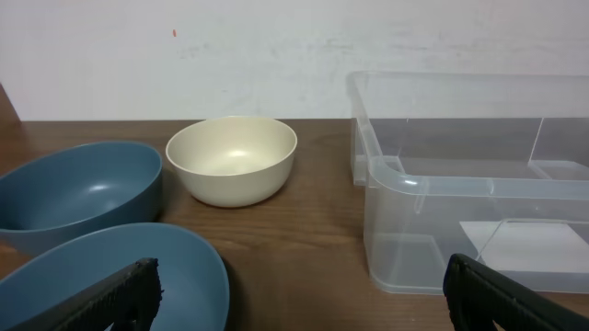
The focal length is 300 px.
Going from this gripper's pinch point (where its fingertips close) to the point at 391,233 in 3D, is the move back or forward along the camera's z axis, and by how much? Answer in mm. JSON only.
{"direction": "forward", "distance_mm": 133}

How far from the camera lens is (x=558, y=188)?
0.191m

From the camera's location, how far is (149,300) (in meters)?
0.089

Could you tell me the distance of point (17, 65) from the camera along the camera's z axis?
0.556 meters

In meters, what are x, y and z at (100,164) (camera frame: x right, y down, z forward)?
(-0.253, -0.003, 0.384)

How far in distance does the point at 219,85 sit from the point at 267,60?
0.106 m

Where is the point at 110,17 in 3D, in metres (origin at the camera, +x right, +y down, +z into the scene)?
(-0.321, -0.259, 0.512)

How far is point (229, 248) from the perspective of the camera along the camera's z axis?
314 millimetres

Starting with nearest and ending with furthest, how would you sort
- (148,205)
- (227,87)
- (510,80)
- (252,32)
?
(148,205)
(510,80)
(252,32)
(227,87)

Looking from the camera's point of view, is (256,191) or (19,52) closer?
(256,191)

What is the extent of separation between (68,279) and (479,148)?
1.726 feet

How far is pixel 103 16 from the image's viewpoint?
0.511m

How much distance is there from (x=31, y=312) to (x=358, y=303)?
9.97 inches

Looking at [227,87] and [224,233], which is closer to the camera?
[224,233]

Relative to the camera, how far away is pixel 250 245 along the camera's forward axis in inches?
12.51

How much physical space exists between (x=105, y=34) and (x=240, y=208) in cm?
42.4

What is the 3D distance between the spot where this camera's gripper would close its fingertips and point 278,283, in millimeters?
198

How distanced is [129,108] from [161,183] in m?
0.349

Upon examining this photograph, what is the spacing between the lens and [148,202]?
308 mm

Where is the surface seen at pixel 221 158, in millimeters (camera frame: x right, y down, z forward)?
(-113, -11, 451)

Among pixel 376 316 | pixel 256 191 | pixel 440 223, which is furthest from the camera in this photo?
pixel 256 191

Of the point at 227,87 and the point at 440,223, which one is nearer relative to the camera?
the point at 440,223

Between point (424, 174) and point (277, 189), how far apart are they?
217mm

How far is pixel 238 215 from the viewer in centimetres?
35.8

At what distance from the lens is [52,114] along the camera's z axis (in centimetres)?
60.5

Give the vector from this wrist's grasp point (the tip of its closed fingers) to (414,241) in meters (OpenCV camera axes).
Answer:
(0.093, 0.025, 0.137)

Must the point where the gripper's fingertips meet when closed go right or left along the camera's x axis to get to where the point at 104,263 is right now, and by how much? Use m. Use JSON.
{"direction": "left", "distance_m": 0.166}
